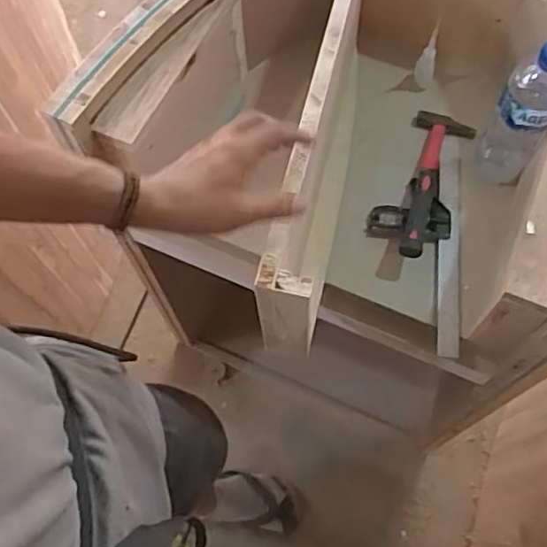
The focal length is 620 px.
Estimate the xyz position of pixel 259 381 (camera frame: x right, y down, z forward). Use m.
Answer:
(-0.031, 0.254, 1.474)

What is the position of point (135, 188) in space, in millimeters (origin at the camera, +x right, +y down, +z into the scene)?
(-99, -62, 449)

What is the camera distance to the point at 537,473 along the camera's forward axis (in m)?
1.031

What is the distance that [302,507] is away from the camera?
4.594 ft

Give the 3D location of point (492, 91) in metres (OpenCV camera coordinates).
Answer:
(0.328, -0.272, 0.898)

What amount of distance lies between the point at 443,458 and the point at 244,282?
0.785 metres

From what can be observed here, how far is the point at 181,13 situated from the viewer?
0.727 metres

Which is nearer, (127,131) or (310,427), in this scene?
(127,131)

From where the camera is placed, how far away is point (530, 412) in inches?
48.74

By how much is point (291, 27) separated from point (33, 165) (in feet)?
2.030

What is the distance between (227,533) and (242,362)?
367 millimetres

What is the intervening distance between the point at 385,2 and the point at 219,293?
0.793 metres

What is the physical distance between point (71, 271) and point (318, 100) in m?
0.891

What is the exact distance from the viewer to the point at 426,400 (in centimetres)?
139.8

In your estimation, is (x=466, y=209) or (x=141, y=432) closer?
(x=141, y=432)

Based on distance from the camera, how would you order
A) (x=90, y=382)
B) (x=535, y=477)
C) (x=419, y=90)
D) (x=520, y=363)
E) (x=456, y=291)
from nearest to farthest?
1. (x=90, y=382)
2. (x=520, y=363)
3. (x=456, y=291)
4. (x=419, y=90)
5. (x=535, y=477)

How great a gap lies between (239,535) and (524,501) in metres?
0.599

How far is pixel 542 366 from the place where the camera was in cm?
66.3

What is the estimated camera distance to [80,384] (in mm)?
433

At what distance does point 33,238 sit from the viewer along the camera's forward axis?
1.150m

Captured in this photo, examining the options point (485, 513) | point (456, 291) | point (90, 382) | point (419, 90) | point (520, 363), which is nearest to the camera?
point (90, 382)

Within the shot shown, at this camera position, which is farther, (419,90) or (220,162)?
(419,90)

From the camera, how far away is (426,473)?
4.542 ft
